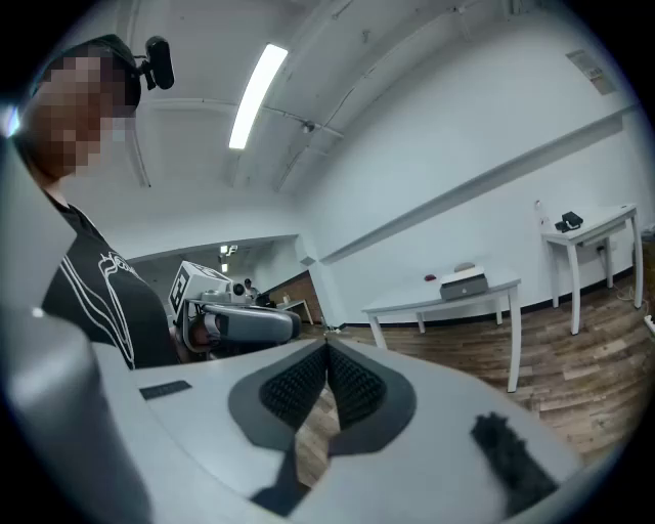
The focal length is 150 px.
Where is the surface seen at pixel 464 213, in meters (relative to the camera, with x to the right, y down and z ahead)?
(1.418, -0.508, 1.275)

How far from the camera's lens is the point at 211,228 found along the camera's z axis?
1987mm

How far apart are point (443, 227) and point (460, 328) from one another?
3.856 feet

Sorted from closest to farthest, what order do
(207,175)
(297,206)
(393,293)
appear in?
(393,293) → (207,175) → (297,206)

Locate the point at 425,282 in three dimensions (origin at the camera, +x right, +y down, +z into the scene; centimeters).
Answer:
(82.4, 18.1, 119.1)

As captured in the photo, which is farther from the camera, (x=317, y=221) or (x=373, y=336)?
(x=317, y=221)

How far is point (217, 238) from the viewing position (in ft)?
6.609

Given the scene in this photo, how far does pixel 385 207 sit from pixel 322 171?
52.43 inches

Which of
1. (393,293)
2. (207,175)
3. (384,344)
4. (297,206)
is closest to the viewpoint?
(384,344)

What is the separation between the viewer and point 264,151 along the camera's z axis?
2012 mm

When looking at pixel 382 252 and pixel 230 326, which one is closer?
pixel 230 326

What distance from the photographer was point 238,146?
4.530 ft

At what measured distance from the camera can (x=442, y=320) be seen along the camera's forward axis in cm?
161.0

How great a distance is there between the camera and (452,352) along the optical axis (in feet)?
3.616

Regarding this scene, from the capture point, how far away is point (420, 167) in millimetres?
1384

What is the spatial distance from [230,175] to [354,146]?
209.5 centimetres

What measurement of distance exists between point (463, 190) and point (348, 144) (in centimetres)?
165.0

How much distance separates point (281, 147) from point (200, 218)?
1676mm

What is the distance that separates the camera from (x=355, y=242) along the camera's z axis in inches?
87.89

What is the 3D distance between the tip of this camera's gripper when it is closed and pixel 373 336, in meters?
2.408

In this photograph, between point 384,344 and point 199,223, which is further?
point 199,223

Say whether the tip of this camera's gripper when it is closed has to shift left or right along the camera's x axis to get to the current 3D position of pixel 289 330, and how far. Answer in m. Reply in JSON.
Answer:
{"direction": "left", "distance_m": 0.026}

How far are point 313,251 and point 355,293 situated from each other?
1.102 metres

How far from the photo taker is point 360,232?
6.961 ft

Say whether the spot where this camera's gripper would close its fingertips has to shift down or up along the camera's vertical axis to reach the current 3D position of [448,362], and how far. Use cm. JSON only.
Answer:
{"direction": "down", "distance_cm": 84.1}

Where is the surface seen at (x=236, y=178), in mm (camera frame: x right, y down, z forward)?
(-1535, -1395, 2183)

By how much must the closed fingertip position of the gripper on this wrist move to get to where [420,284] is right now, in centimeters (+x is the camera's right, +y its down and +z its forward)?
(79.7, 13.9, 111.1)
